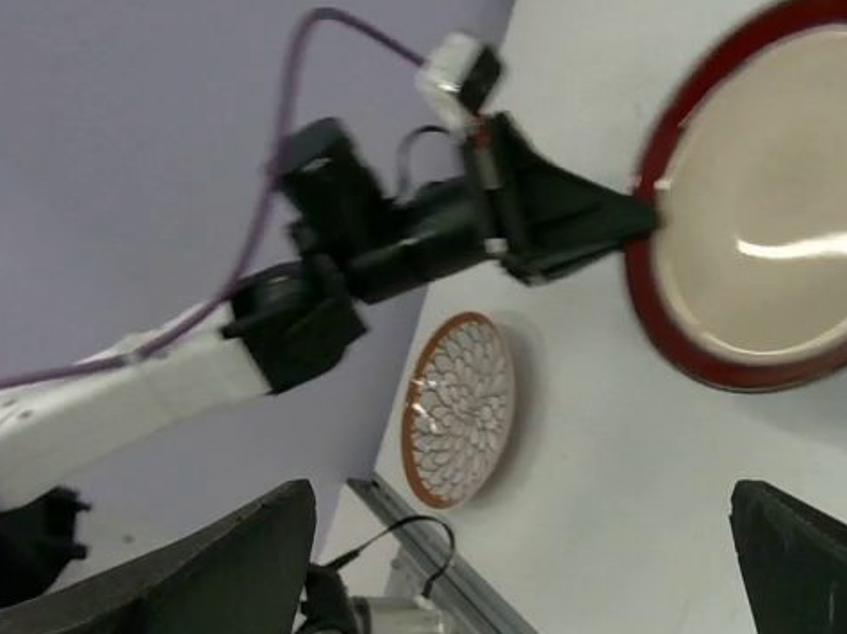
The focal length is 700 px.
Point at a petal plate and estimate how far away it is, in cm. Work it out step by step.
Location: (459, 408)
Endpoints: (442, 508), (475, 313)
Apparent size = sqrt((475 - 442)**2 + (508 - 313)**2) = 198 px
Physical size ~ 20.0 cm
Depth = focal length * physical size / apparent size = 700 * 20.0 / 198 = 70.7 cm
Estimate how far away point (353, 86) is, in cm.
82.0
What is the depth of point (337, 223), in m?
0.421
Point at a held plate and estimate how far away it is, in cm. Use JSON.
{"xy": [806, 186], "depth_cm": 34.7}
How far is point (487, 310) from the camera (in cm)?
75.3
